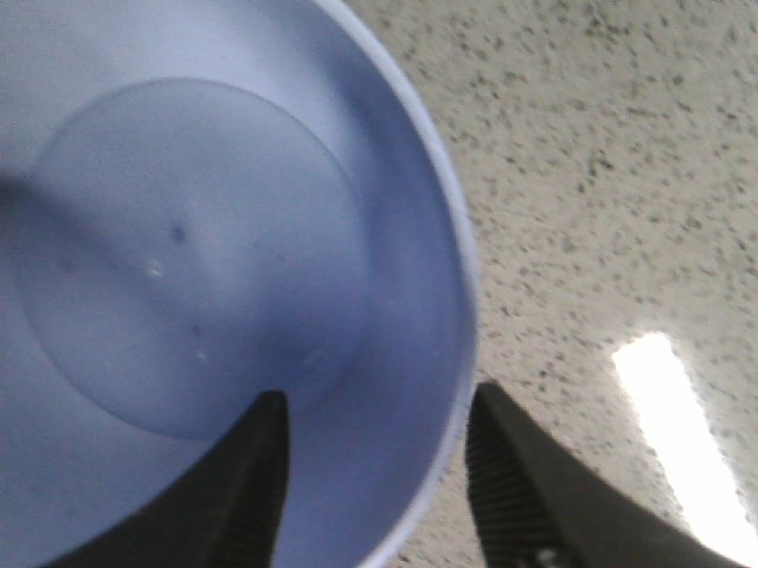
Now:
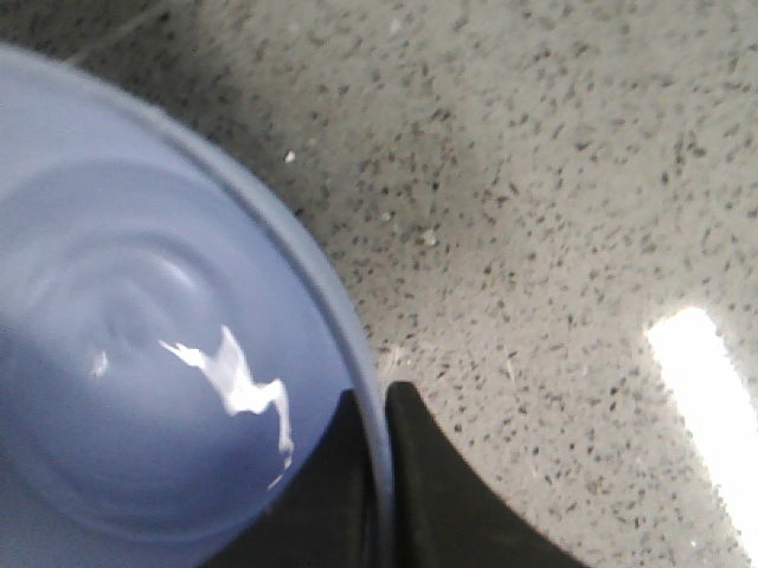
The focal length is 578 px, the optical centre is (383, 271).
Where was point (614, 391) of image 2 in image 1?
[542, 374]
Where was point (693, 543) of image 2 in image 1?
hidden
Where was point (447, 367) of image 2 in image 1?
hidden
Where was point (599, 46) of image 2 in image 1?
[524, 76]
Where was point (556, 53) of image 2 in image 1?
[487, 81]
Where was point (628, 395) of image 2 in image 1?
[554, 378]
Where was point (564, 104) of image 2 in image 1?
[495, 124]
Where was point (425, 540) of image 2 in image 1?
on the gripper
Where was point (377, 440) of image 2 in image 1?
on the gripper
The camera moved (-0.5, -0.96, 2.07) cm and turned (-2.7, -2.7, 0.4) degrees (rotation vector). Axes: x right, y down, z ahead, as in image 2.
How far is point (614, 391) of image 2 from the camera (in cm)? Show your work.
Same point in image 1: (542, 374)
Lens distortion: small
Without the rotation = (542, 374) rotated by (2.7, 2.7, -0.4) degrees = (571, 346)
Disparity in y = 346 - 391 = -45 px
Pixels from centre = 346 - 271 = 75 px
Depth = (focal length * move down - pixels from centre * move ahead) / disparity = (578 * (-0.96) - 75 * 2.07) / (-45) = (-554.88 - 155.25) / (-45) = -710.13 / (-45) = 15.8 cm
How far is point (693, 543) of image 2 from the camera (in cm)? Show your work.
Same point in image 1: hidden, so can't triangulate
Depth by eye: about 16.9 cm
